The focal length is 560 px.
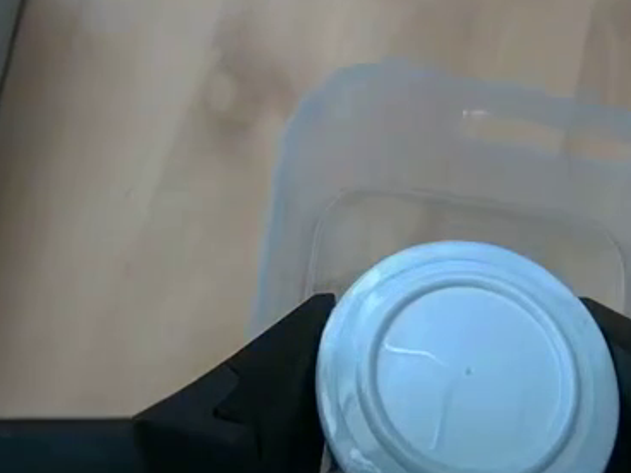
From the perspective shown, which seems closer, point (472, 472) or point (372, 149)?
point (472, 472)

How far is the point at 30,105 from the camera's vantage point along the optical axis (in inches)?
8.35

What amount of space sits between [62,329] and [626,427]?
0.601ft

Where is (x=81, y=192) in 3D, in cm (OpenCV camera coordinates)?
(-8.2, -1.6, 20.9)

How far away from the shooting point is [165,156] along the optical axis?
0.21m

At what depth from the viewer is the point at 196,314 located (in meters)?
0.20

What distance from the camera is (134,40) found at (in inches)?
8.46

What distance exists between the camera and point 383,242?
0.20 metres

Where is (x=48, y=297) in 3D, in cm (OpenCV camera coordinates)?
(-9.1, 2.1, 20.5)

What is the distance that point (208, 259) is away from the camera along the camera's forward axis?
0.21 m

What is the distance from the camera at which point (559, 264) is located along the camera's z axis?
204mm

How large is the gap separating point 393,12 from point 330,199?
0.260ft

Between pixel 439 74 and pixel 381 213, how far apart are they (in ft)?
0.20

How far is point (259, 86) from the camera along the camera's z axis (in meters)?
0.21

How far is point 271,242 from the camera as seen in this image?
20.6 centimetres

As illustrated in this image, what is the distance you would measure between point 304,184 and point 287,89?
0.121 ft

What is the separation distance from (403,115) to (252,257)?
78mm

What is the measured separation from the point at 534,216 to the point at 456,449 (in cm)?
15.5

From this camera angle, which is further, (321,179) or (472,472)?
(321,179)

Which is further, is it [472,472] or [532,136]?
[532,136]

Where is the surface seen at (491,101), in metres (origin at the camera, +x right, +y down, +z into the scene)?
(0.069, -0.053, 0.211)
